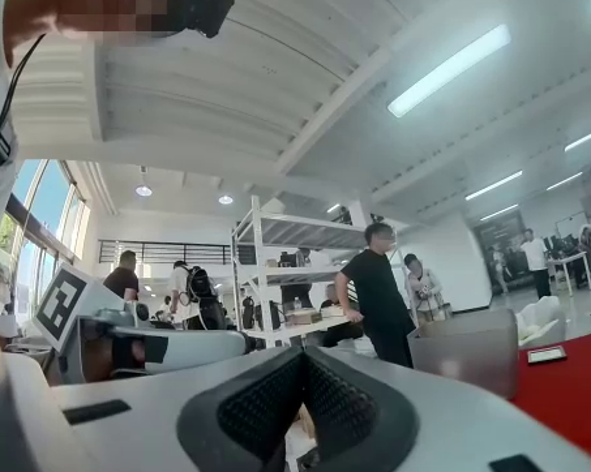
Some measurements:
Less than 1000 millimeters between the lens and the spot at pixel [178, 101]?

No

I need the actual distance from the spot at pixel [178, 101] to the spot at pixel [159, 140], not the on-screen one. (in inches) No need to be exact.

That's roughly 21 inches.

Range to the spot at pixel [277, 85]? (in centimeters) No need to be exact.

157 centimeters from the camera.

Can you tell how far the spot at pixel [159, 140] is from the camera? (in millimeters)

That's 1823 millimeters.

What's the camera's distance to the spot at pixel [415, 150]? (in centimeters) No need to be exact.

The depth is 252 centimeters.

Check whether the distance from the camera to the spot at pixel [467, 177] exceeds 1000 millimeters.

Yes

